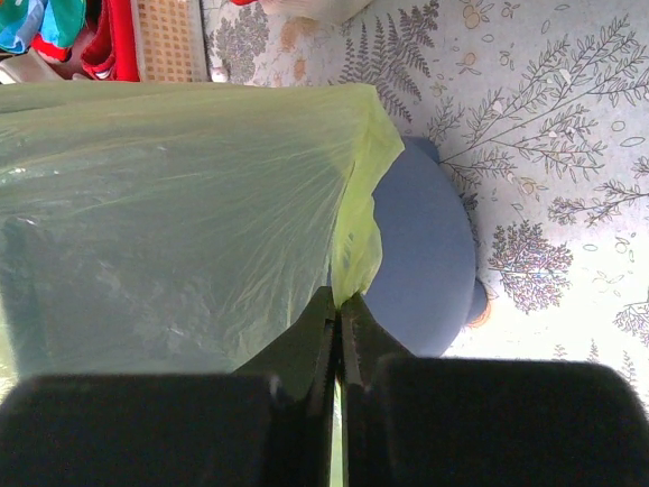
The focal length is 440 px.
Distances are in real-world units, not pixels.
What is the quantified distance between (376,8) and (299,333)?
334 millimetres

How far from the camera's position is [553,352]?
288 mm

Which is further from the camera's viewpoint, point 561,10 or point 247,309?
point 561,10

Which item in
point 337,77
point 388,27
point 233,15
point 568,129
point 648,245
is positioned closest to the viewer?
point 648,245

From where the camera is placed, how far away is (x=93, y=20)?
0.568 m

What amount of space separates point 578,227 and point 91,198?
25.5 centimetres

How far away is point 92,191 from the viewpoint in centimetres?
15.4

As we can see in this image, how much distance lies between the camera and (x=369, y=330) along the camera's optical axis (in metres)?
0.100

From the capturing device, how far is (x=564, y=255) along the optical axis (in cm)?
26.6

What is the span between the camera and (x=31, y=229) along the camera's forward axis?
5.75 inches

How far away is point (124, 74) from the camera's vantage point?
52.2 centimetres

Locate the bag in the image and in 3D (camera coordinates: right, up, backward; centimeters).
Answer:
[178,212], at (-5.3, 1.1, -16.0)

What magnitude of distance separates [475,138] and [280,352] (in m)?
0.260

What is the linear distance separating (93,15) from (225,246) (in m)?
0.566

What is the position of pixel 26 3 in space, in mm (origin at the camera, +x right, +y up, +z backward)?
(-400, 321, -586)

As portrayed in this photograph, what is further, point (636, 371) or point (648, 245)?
point (636, 371)

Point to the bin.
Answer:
(424, 256)

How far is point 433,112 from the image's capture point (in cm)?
32.6

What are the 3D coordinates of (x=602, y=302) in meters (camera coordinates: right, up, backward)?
(0.165, -0.035, -0.252)
